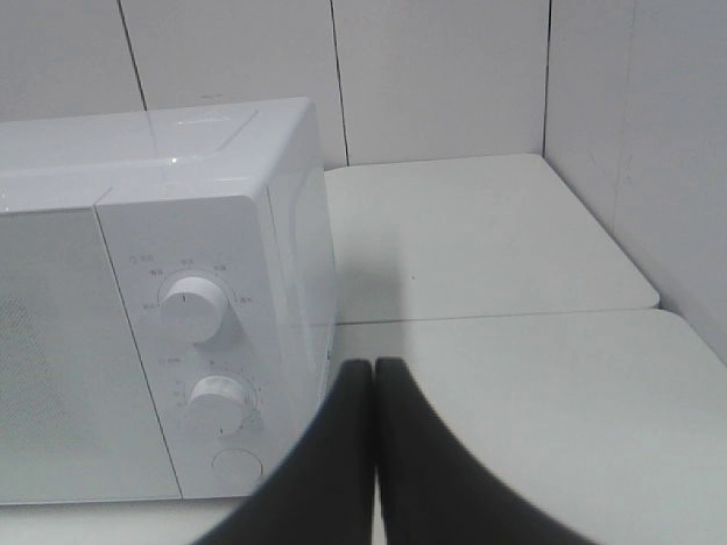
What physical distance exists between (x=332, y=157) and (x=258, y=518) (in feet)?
3.333

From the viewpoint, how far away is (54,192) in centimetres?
34.5

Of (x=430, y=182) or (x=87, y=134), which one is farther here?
(x=430, y=182)

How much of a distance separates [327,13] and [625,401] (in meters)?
0.727

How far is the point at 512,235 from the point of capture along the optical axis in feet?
2.676

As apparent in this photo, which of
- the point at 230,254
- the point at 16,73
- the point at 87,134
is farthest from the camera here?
the point at 16,73

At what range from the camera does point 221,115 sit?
510 millimetres

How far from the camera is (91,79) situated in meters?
0.982

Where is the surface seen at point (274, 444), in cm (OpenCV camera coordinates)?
(-6.3, 12.1, 41.6)

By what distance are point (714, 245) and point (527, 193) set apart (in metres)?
0.428

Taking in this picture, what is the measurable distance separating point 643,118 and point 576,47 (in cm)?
24.0

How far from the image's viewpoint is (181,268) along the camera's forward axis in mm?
344

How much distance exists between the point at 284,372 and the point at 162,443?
10.8 cm

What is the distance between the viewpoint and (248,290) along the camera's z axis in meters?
0.353

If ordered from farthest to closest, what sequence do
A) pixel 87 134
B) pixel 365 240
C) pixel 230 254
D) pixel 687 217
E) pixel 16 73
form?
pixel 16 73, pixel 365 240, pixel 687 217, pixel 87 134, pixel 230 254

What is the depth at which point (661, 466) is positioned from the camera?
17.79 inches

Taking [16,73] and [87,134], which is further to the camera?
[16,73]

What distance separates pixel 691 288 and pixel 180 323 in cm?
49.0

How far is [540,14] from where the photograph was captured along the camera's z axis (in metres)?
0.921

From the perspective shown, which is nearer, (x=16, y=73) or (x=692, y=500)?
(x=692, y=500)

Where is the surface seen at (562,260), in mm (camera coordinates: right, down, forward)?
(252, -16, 742)

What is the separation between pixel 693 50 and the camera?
0.541 meters

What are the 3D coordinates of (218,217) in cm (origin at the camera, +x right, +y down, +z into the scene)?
(-8.2, -3.1, 32.9)
